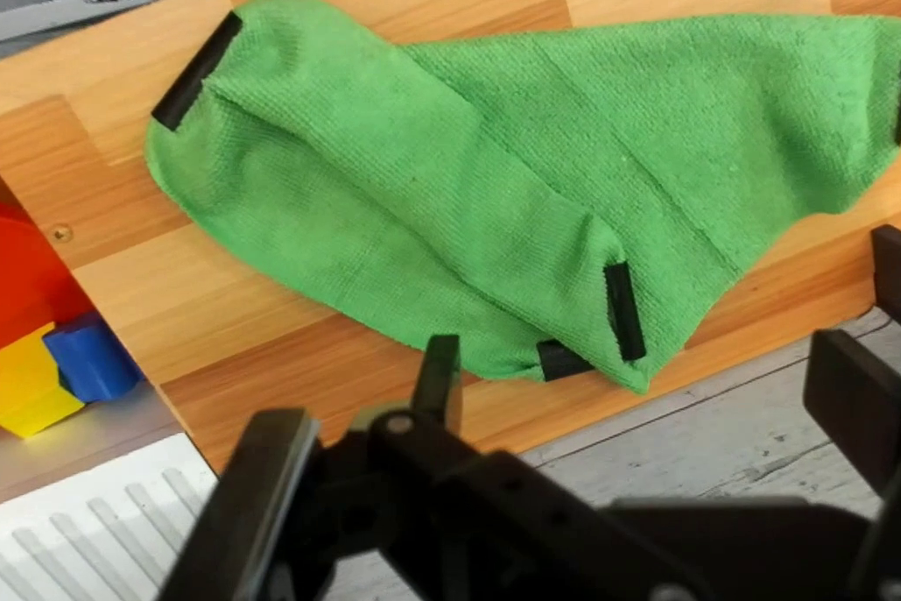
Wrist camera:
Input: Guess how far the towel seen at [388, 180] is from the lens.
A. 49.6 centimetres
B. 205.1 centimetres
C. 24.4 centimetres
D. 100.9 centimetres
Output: C
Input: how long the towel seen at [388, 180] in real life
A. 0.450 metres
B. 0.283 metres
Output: B
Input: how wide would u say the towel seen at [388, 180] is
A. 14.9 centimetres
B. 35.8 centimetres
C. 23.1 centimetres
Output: A
